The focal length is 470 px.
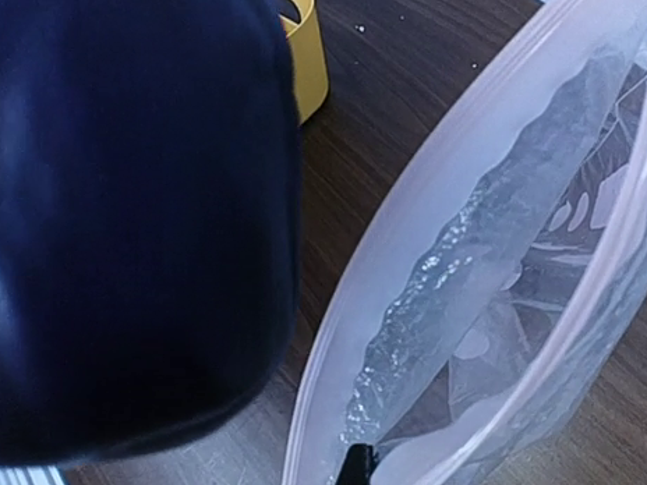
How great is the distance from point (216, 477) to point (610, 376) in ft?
1.016

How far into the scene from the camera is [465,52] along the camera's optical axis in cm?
44.1

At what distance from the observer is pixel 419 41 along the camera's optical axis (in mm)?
461

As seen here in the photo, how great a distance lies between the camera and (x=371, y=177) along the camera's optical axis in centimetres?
40.8

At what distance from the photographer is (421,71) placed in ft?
1.452

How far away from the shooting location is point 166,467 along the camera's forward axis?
1.151 ft

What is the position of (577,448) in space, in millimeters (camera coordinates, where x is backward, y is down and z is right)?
(-281, 150, 177)

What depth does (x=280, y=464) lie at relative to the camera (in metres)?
0.332

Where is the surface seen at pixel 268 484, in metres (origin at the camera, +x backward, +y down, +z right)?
(-0.327, 0.183, -0.045)

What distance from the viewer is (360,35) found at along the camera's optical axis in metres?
0.483

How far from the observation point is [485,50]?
436 millimetres

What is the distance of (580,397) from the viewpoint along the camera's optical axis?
289mm

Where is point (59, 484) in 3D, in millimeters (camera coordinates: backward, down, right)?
(-365, 230, -256)
